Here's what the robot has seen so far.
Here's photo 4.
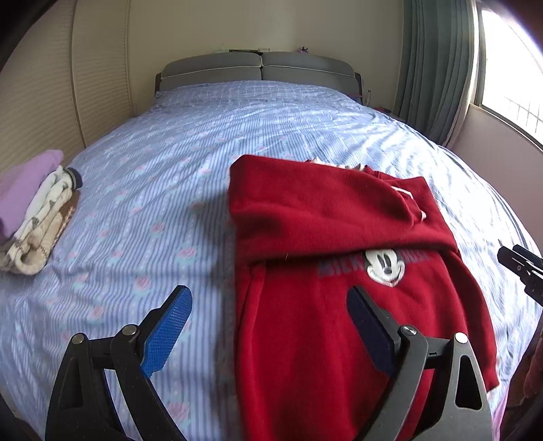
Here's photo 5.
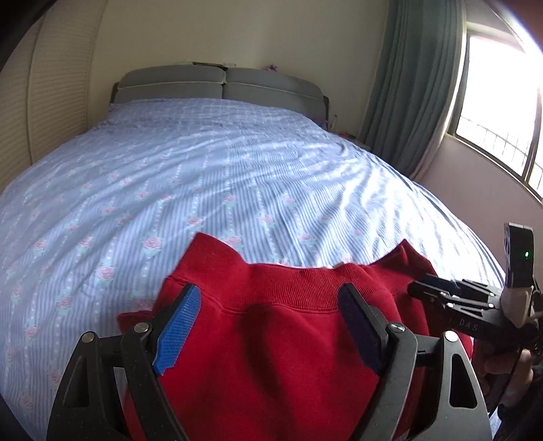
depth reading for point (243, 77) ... 53.3 inches.
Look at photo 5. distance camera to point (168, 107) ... 38.4 inches.
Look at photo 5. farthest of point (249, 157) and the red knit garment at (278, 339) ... Point (249, 157).
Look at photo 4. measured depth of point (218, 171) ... 13.9 inches.
